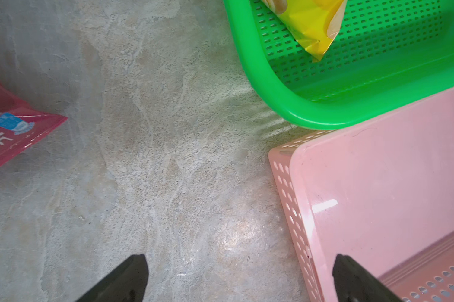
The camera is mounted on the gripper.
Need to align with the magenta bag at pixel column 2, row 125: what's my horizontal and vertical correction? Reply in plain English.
Needs 6.2 inches left and 1.6 inches up to point at the magenta bag at pixel column 2, row 125.
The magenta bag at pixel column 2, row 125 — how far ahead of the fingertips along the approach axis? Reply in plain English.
The magenta bag at pixel column 2, row 125 is 2.4 inches ahead.
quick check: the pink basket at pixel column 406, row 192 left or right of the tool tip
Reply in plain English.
Should be right.
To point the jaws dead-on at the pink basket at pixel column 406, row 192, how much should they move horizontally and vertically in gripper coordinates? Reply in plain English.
To line the gripper up with the pink basket at pixel column 406, row 192 in its own frame, it should move 8.9 inches right and 3.5 inches down.
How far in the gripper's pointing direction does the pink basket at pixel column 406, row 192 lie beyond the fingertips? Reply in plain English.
Still 6.2 inches.
